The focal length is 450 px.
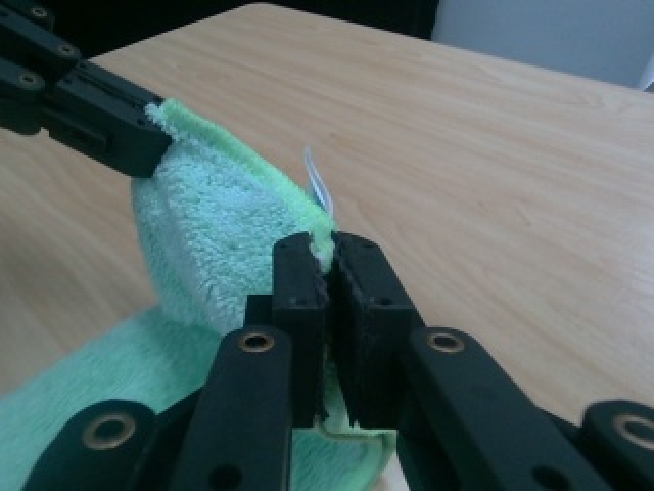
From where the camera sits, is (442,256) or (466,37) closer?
(442,256)

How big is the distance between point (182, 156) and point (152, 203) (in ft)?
0.07

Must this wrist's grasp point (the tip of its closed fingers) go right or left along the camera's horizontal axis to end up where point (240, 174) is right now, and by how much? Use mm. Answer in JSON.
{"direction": "left", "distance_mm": 24}

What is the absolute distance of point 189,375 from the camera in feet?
0.62

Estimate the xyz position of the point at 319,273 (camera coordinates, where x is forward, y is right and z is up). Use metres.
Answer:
(0.090, -0.002, -0.006)

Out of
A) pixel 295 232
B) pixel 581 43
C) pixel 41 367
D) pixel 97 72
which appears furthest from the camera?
pixel 581 43

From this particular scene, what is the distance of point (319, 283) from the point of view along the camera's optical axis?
0.280 ft

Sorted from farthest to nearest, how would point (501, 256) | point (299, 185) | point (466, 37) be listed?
point (466, 37)
point (299, 185)
point (501, 256)

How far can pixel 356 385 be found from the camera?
0.08 m

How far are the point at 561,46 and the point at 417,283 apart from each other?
1.64 meters

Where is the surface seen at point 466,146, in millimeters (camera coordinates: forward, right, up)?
(329, 100, 71)

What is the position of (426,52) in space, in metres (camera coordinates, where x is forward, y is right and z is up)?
(0.459, 0.099, 0.196)

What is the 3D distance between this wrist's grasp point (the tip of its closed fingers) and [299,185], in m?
0.19

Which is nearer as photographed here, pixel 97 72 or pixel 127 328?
pixel 97 72

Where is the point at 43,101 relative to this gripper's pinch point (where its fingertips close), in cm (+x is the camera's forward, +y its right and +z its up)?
(2.3, -9.0, 5.4)

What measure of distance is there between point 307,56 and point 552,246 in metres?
0.32

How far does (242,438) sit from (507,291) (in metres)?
0.21

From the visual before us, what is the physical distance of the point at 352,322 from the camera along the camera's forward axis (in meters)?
0.08

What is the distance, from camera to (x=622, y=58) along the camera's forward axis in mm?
1466

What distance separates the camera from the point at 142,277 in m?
0.24

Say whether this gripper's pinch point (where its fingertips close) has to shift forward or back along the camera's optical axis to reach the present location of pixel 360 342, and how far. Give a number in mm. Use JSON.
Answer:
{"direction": "back", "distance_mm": 36}

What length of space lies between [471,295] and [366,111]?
0.652 ft

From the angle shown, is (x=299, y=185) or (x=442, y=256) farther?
(x=299, y=185)

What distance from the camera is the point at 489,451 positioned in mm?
51

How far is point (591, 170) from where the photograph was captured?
30.5 cm

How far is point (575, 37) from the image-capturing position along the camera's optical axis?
59.13 inches

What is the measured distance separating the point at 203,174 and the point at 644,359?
7.88 inches
